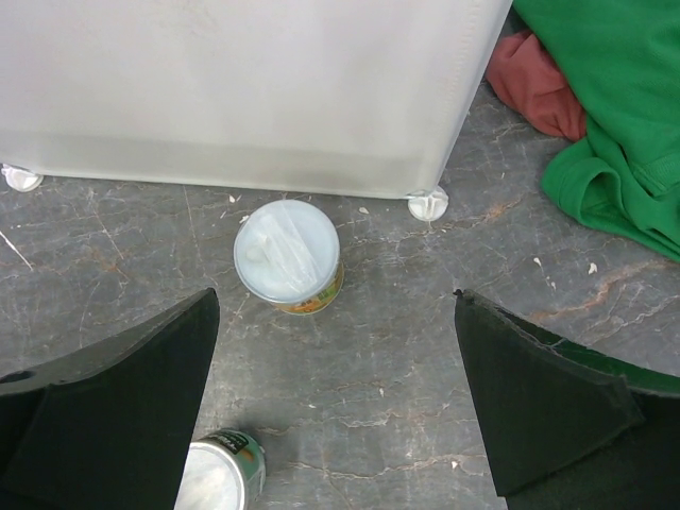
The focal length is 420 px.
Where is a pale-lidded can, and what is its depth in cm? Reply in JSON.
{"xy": [287, 253], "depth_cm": 28.9}
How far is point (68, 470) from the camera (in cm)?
6.9
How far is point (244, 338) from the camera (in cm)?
36.3
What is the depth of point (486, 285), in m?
0.362
